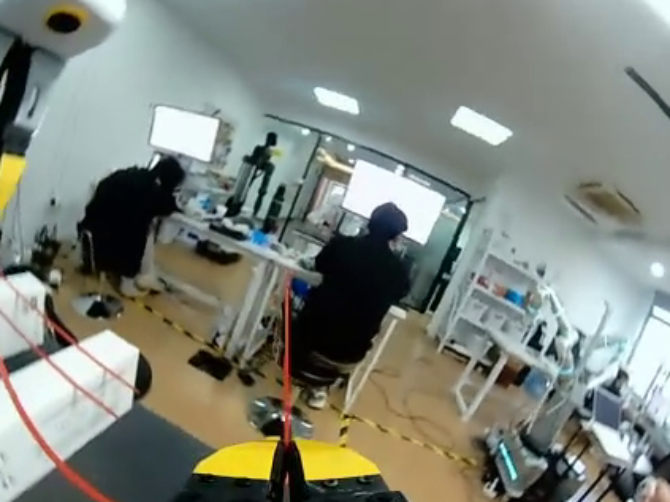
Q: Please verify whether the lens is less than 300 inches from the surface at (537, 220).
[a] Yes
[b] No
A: a
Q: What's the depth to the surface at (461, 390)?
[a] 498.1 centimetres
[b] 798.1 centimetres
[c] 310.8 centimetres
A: c
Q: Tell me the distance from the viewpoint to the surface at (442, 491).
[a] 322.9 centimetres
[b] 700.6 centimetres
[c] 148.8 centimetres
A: c
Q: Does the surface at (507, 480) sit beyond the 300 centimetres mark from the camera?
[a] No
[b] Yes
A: a
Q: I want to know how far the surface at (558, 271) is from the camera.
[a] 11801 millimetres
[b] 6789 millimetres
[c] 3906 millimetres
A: c
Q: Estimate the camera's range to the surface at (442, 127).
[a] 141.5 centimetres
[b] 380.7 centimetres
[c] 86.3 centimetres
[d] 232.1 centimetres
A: b
